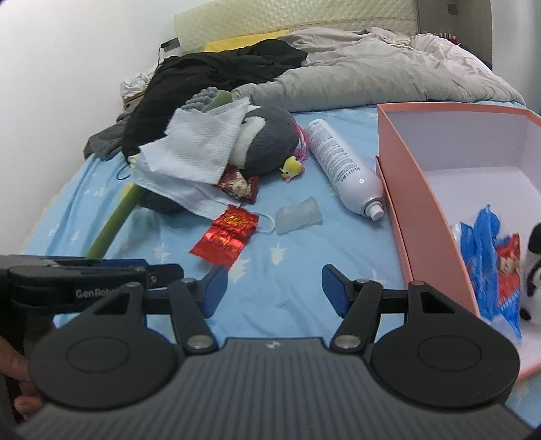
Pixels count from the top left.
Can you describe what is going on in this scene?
A black two-jawed gripper reaches over a bed covered with a light blue sheet. Various small items and a heap of fabric lie on the sheet, with an open container holding colourful things to one side. Rumpled bedding and dark clothing are piled towards the back.
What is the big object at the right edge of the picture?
It is an open box with a pinkish outside and a white inside.
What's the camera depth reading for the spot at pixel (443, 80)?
Approximately 48.0 cm
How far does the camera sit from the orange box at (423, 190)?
Approximately 17.5 cm
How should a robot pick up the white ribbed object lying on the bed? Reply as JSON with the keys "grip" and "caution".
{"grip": "close the jaws across its narrow width, around the middle of the body", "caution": "squeeze gently and lift slowly, as it is rounded and could roll or slip"}
